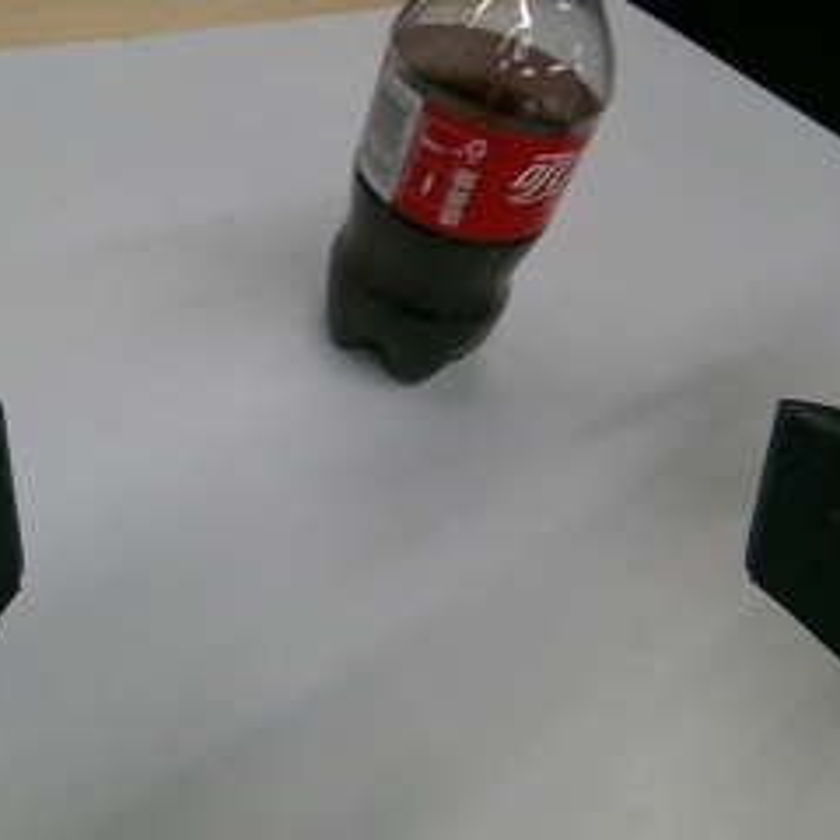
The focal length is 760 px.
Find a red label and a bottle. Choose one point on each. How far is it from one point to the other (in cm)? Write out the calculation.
Red label: pixel (484, 176), depth ≈ 20.0 cm
Bottle: pixel (495, 75), depth ≈ 18.9 cm
Gap in the image plane ≈ 2.2 cm
Depth gap = 20.0 − 18.9 = 1.1 cm
Total distance = √(gap in the image plane² + depth gap²) = √(2.2² + 1.1²) = 2.5 cm
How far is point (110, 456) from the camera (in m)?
0.22
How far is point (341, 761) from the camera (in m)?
0.18
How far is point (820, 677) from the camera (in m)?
0.23
